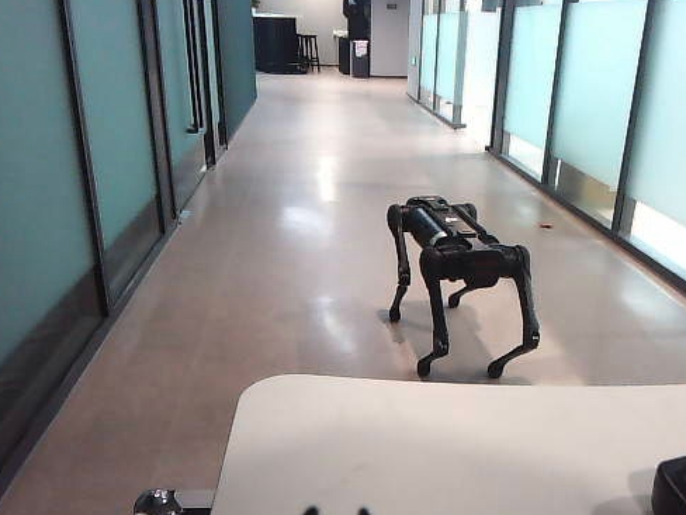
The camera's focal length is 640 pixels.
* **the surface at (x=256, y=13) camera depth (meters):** 6.9
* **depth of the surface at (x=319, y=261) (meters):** 2.9
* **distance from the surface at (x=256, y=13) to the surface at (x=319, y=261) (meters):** 4.7
